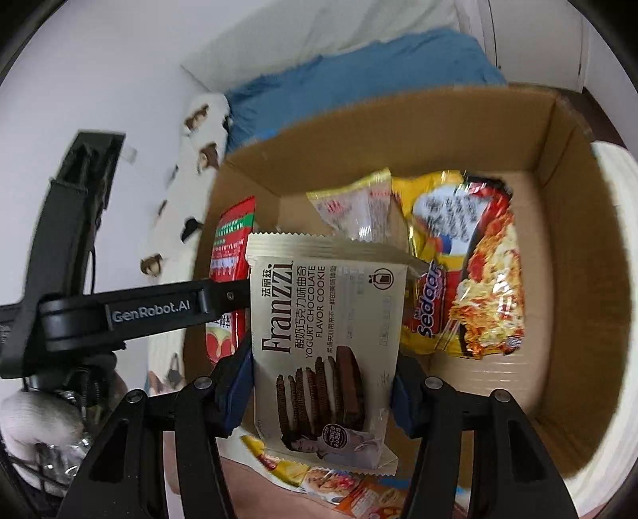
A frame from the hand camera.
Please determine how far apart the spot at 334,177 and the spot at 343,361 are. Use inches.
10 inches
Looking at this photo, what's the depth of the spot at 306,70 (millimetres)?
1112 millimetres
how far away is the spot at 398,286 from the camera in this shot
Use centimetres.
9 centimetres
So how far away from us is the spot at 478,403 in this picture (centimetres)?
6 centimetres
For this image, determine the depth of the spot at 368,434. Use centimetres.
9 centimetres
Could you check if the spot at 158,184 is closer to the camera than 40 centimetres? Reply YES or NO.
NO
